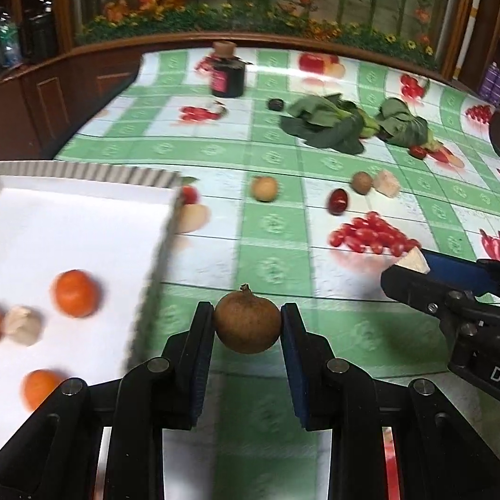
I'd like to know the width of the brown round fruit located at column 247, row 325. About 2.8 centimetres.
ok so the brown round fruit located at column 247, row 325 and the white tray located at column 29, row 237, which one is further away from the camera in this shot It would be the white tray.
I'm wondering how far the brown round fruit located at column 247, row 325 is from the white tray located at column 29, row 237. Straight line: 22.0 centimetres.
